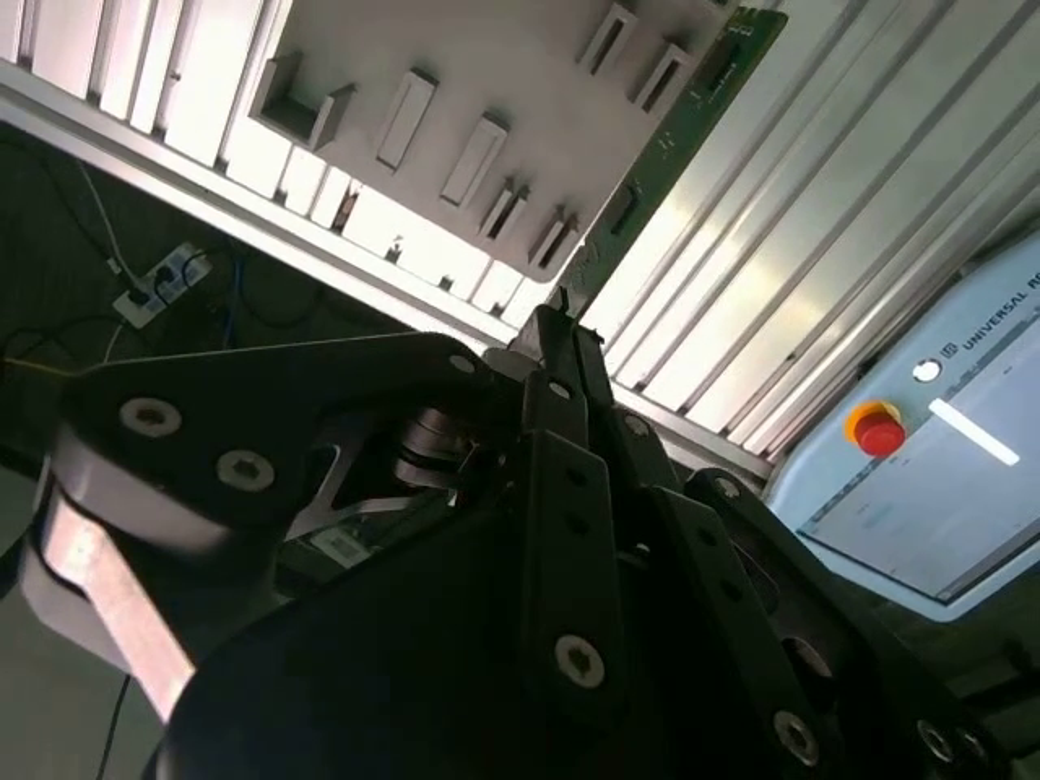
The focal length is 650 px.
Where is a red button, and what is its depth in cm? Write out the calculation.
Pixel: (879, 434)
Endpoints: (862, 418), (895, 451)
Apparent size = sqrt((895 - 862)**2 + (451 - 418)**2) = 47 px
Physical size ~ 3.1 cm
Depth = focal length * physical size / apparent size = 650 * 3.1 / 47 = 42.9 cm
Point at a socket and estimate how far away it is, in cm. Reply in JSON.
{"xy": [138, 316], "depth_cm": 137.7}
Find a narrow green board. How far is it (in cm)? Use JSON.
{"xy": [684, 129], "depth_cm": 15.7}
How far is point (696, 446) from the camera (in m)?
0.505
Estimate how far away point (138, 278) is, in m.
1.339
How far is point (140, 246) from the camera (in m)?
1.313
